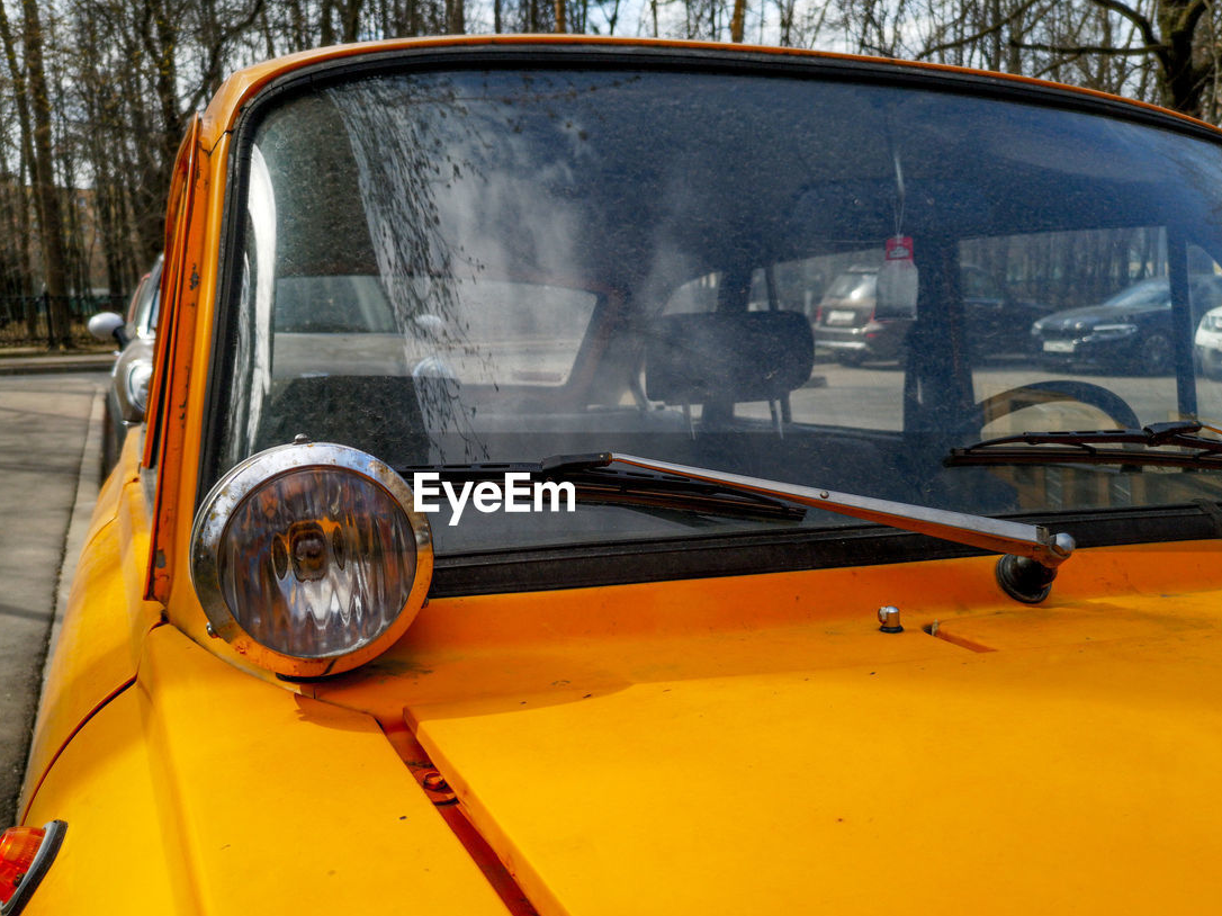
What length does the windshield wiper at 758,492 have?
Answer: 0.487m.
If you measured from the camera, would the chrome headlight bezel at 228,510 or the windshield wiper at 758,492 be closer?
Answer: The chrome headlight bezel.
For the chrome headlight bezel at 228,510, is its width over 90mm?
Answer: Yes.
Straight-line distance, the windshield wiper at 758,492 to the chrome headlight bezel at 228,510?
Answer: 0.399m.
